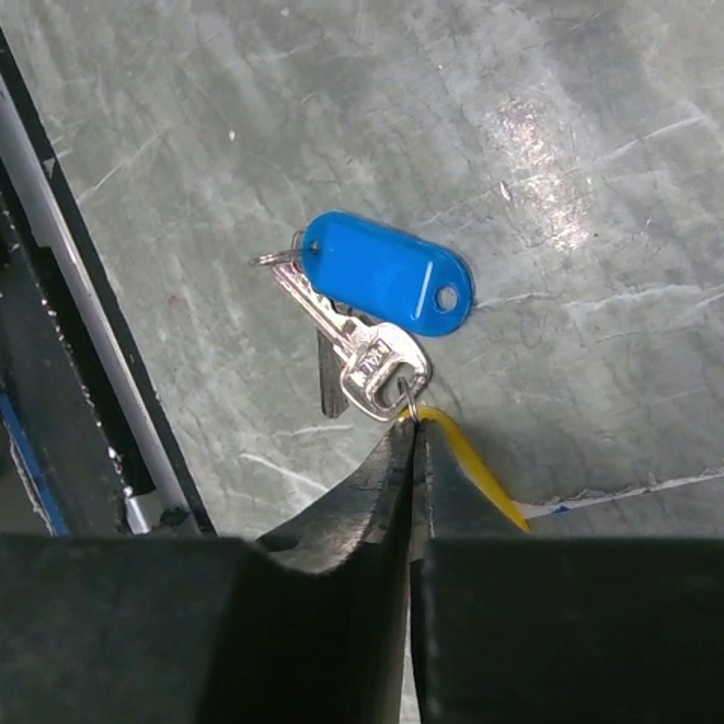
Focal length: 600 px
Measure the width of the blue key from the image. Answer in cm.
2.1 cm.
